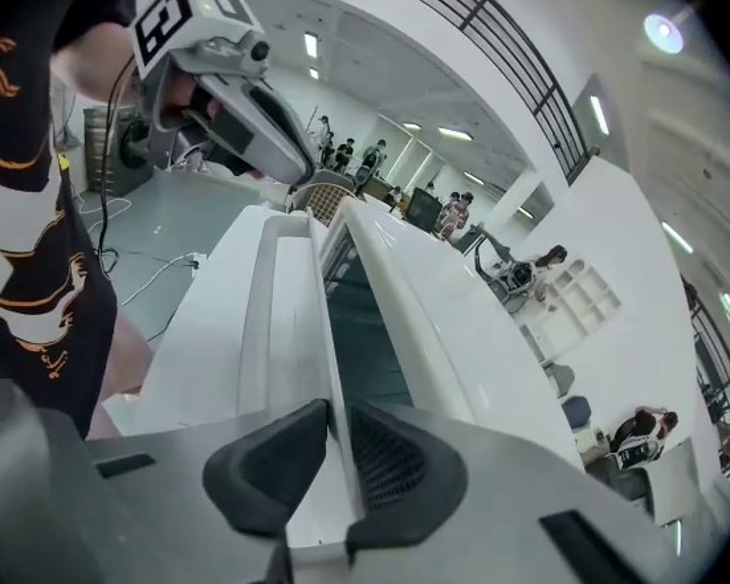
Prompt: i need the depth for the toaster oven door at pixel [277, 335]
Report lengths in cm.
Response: It's about 35.3 cm away.

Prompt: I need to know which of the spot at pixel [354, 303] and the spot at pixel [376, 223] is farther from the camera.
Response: The spot at pixel [354, 303], I'd say.

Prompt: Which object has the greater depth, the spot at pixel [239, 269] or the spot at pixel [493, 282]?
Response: The more distant is the spot at pixel [493, 282].

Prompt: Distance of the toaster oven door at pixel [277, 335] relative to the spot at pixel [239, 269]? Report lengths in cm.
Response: 19.2 cm or so.

